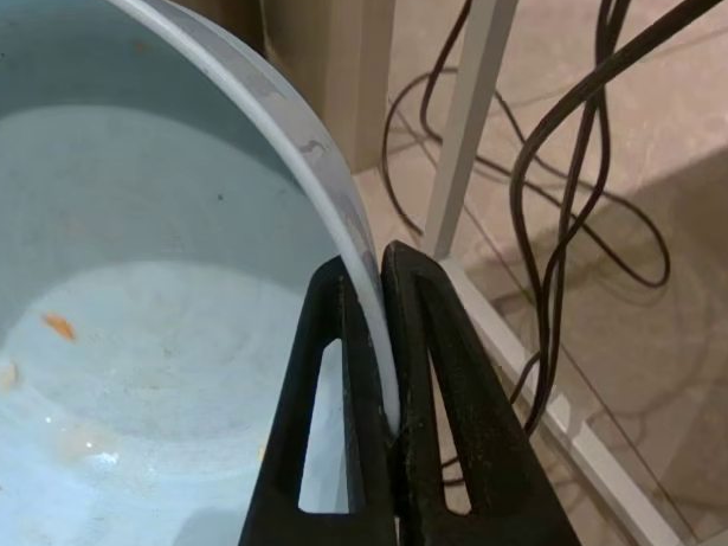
farther from camera: the spot at pixel [627, 506] than the spot at pixel [612, 348]?
(1) Yes
(2) No
(2)
the camera and the spot at pixel [652, 246] less than 70 cm apart?
(1) No
(2) Yes
(1)
Roughly how far is the spot at pixel [612, 348] from the spot at pixel [681, 50] in the actual scene?
(1) 233.1 cm
(2) 140.2 cm
(3) 84.3 cm
(4) 50.7 cm
(4)
Report the depth value at the spot at pixel [462, 179].
(1) 32.4 cm
(2) 61.4 cm
(2)
what depth is the spot at pixel [681, 50] at
(1) 46.9 cm
(2) 111.5 cm
(3) 72.3 cm
(2)
Give me the range from the camera to the spot at pixel [601, 352].
(1) 54.4 cm
(2) 34.8 cm
(3) 84.9 cm
(4) 22.3 cm
(3)
